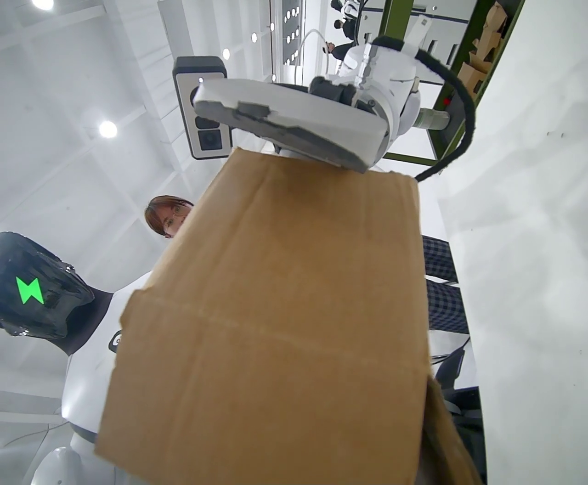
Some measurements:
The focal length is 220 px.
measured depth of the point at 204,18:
3569 mm
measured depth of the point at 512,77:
272 mm
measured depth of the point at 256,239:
68 mm
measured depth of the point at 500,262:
271 mm
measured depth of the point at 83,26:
2563 mm
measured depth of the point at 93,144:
3064 mm
